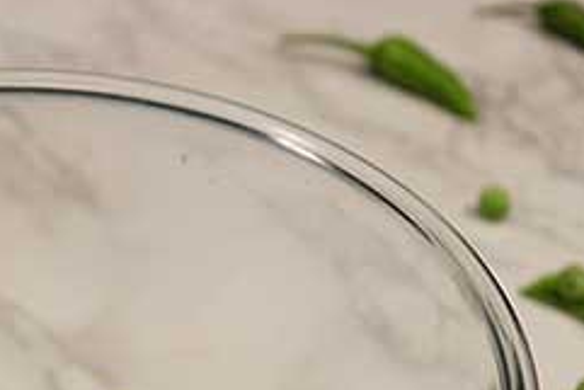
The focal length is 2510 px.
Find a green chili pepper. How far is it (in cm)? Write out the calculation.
Pixel: (405, 69)
Edge pixels: (289, 35), (473, 98)
Span in pixels = √((473 − 289)² + (98 − 35)²) = 194 px
True span ≈ 6.8 cm
Distance from the camera = focal length × true span / span in pixels = 2510 × 6.8 / 194 = 88.0 cm
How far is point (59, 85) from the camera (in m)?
0.685
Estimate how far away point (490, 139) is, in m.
0.858
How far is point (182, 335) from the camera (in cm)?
70.1
